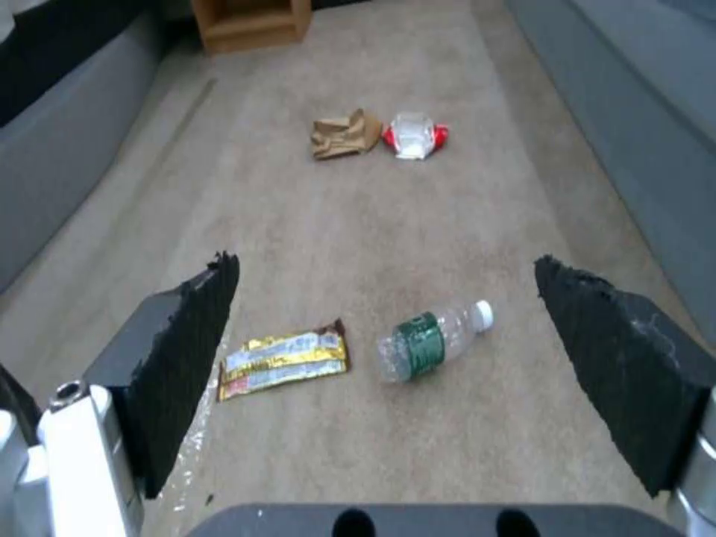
Input: Please verify whether the lens is less than 210 millimeters from pixel (668, 116). True or false?
Output: false
Input: Which is farther out, pixel (294, 276) or pixel (404, 459)?
Output: pixel (294, 276)
Input: Based on this photo, what's the distance between pixel (327, 160) and pixel (41, 254) in millimetres? Just the number.
Output: 669
Input: What's the depth to pixel (171, 75) in millimetres? Just the number.
Output: 1385
Input: How far is it from pixel (171, 75) over to pixel (294, 276) in millimetres? Just the number.
Output: 1092
Input: Which is nearer in depth, pixel (284, 459) or pixel (41, 254)?
Output: pixel (284, 459)
